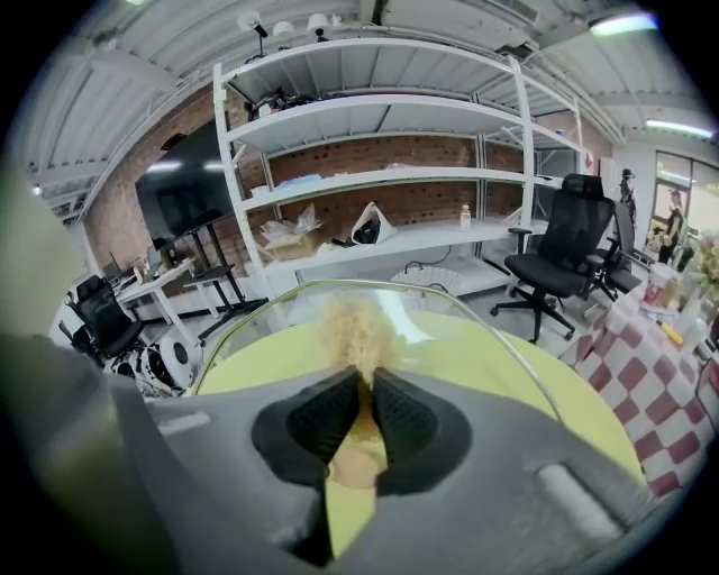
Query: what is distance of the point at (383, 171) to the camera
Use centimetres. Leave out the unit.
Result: 82
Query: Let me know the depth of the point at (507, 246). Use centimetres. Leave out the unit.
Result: 170
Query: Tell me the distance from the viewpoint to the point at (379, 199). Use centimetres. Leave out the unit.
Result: 150
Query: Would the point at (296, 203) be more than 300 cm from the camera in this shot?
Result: no
